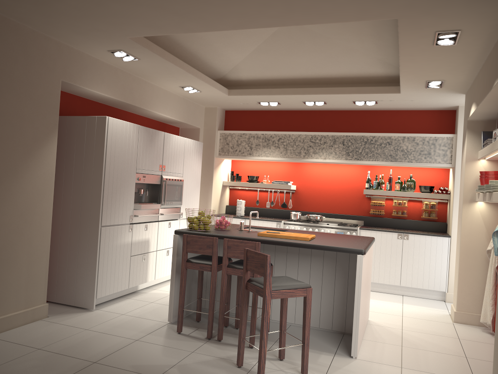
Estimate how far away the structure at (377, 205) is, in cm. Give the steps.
Endpoints: (377, 196), (377, 215)
True size ≈ 33.1 cm
Size in pixels = 215 − 196 = 19 px
Focal length ≈ 430 px
Depth = focal length × true size ÷ size in pixels = 430 × 33.1 ÷ 19 = 749.1 cm
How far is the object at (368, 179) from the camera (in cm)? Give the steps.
Endpoints: (368, 170), (368, 189)
True size ≈ 32.6 cm
Size in pixels = 189 − 170 = 19 px
Depth = focal length × true size ÷ size in pixels = 430 × 32.6 ÷ 19 = 737.8 cm
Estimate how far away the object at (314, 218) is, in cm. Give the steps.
Endpoints: (305, 215), (324, 217)
True size ≈ 34.5 cm
Size in pixels = √((324 − 305)² + (217 − 215)²) = 19 px
Depth = focal length × true size ÷ size in pixels = 430 × 34.5 ÷ 19 = 780.8 cm
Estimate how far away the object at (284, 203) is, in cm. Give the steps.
Endpoints: (284, 191), (286, 208)
True size ≈ 31.6 cm
Size in pixels = √((286 − 284)² + (208 − 191)²) = 17 px
Depth = focal length × true size ÷ size in pixels = 430 × 31.6 ÷ 17 = 799.3 cm
